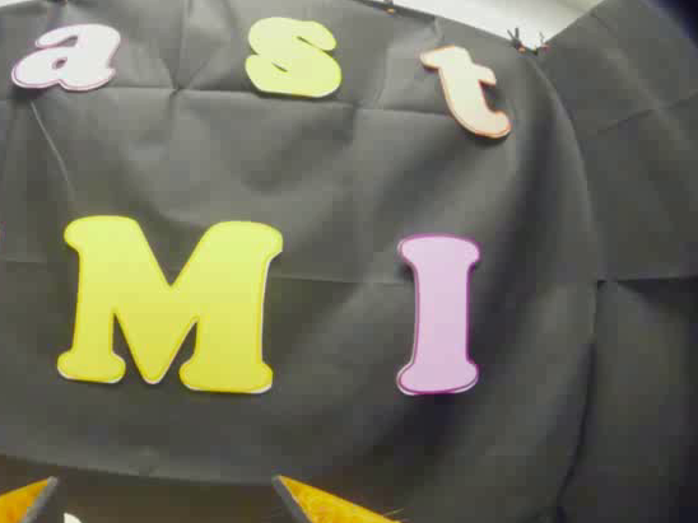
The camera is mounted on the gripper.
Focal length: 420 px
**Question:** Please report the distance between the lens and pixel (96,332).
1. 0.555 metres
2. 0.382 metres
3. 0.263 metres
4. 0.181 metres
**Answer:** 1

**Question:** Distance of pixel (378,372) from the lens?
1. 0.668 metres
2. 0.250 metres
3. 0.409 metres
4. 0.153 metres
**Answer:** 1

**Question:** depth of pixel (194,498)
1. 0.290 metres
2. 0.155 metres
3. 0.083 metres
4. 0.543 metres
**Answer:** 4

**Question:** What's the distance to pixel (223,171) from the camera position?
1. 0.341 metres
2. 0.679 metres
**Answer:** 2

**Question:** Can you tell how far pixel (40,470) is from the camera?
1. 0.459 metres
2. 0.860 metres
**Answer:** 1

